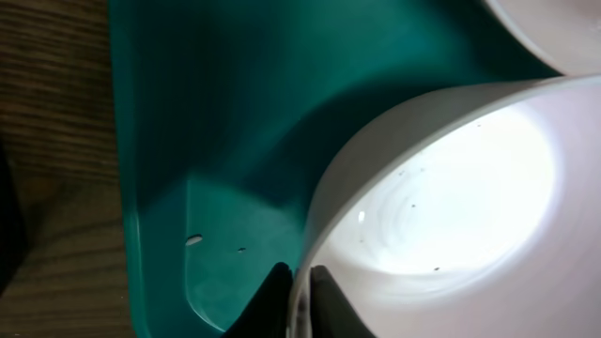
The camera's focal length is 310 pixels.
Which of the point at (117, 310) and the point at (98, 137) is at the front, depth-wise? point at (98, 137)
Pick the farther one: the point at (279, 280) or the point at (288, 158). point at (288, 158)
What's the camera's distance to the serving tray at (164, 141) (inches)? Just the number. 3.7
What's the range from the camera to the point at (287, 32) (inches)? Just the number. 3.4
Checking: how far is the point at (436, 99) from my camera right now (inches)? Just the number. 3.7
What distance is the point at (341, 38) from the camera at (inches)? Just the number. 3.5
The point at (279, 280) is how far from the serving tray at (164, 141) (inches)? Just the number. 2.1
